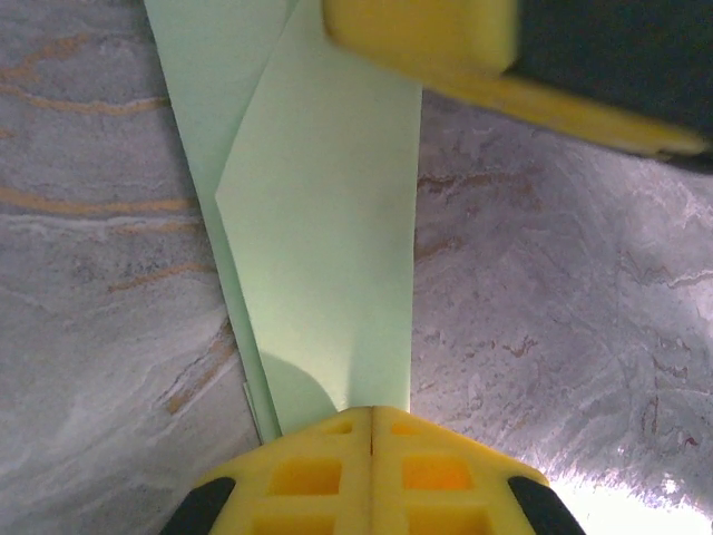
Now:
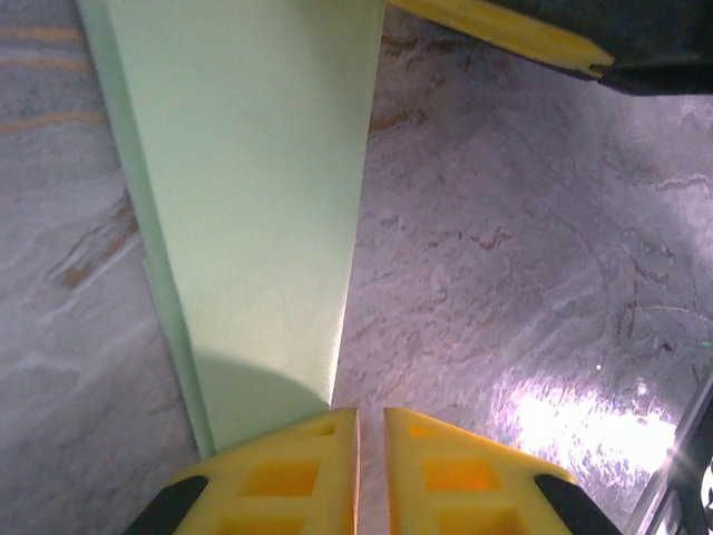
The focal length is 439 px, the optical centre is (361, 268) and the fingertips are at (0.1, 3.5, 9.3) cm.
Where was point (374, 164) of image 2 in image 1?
[420, 287]
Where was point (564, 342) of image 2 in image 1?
[591, 441]
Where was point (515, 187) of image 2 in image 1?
[540, 297]
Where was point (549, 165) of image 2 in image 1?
[569, 274]
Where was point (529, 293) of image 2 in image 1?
[557, 395]
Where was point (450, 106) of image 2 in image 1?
[483, 230]
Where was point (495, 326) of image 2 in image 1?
[526, 428]
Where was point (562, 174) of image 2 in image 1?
[581, 281]
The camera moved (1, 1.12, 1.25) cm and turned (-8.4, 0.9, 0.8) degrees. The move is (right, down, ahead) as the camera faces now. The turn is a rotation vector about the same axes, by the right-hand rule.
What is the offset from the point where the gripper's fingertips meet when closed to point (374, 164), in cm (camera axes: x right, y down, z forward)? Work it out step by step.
Match in image 1: (420, 287)
Lens distortion: small
Without the rotation = (420, 287) rotated by (8.4, -0.9, -0.8) degrees = (413, 222)
Parallax in y = 222 - 164 = 58 px
Pixels from centre = 222 - 268 = -46 px
Depth = (focal length · move down - pixels from centre · move ahead) / parallax = (439 · 1.12 - (-46) · 1.25) / 58 = (491.68 - (-57.5)) / 58 = 549.18 / 58 = 9.5 cm
Right of the camera = (x - centre x) · depth / focal length = (374 - 361) · 9.5 / 439 = 0.3 cm
Down from the camera = (y - centre y) · depth / focal length = (164 - 268) · 9.5 / 439 = -2.3 cm
From the fingertips = (right, down, depth) - fingertips = (0.3, -2.3, 9.5) - (0.1, 3.5, 9.3) = (0.2, -5.8, 0.2) cm
Would closing now pinch that exact spot? no
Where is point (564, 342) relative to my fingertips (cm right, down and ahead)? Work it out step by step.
Match in image 1: (591, 441)
Lens distortion: small
Without the rotation = (591, 441) rotated by (8.4, -0.9, -0.8) degrees = (574, 366)
Parallax in y = 366 - 342 = 24 px
Pixels from centre = 366 - 268 = 98 px
Depth = (focal length · move down - pixels from centre · move ahead) / parallax = (439 · 1.12 - 98 · 1.25) / 24 = (491.68 - 122.5) / 24 = 369.18 / 24 = 15.4 cm
Right of the camera = (x - centre x) · depth / focal length = (564 - 361) · 15.4 / 439 = 7.1 cm
Down from the camera = (y - centre y) · depth / focal length = (342 - 268) · 15.4 / 439 = 2.6 cm
From the fingertips = (right, down, depth) - fingertips = (7.1, 2.6, 15.4) - (0.1, 3.5, 9.3) = (7.0, -0.9, 6.1) cm
Would closing now pinch that exact spot? no
